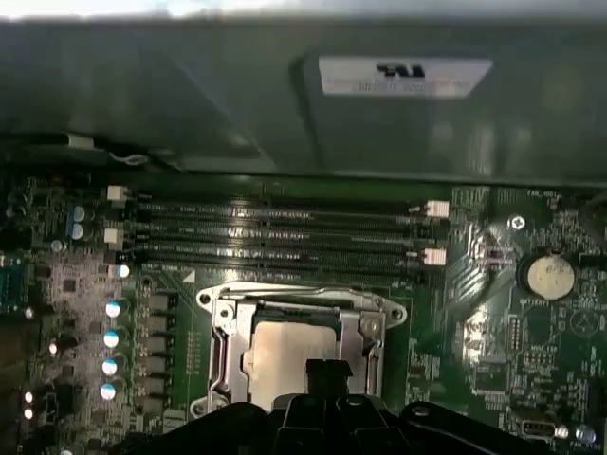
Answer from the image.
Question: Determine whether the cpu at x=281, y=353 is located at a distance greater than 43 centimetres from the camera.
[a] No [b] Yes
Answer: a

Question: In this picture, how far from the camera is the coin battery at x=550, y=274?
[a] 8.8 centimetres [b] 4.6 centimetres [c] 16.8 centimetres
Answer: c

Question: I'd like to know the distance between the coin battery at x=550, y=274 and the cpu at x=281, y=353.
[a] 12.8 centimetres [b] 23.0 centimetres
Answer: a

